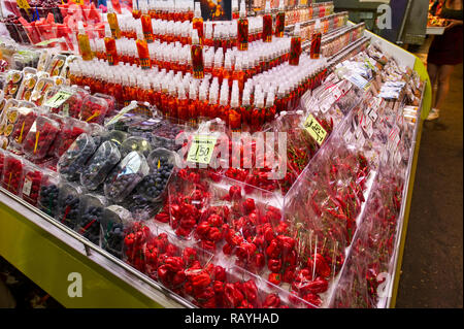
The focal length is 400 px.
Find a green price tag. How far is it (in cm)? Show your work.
Position in the image: (201, 149)
Edges: (192, 161), (211, 136)
Apparent size = sqrt((211 - 192)^2 + (161 - 136)^2) = 31 px
Actual size: about 7.8 cm
Distance = focal length * actual size / apparent size = 400 * 7.8 / 31 = 100.6 cm
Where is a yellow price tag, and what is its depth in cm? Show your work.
Position in the image: (315, 129)
Edges: (307, 116), (322, 142)
Apparent size = sqrt((322 - 307)^2 + (142 - 116)^2) = 30 px
Actual size: about 8.2 cm
Distance = focal length * actual size / apparent size = 400 * 8.2 / 30 = 109.3 cm
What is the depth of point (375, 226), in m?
0.97
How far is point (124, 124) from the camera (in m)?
1.18
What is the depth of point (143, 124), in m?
1.17
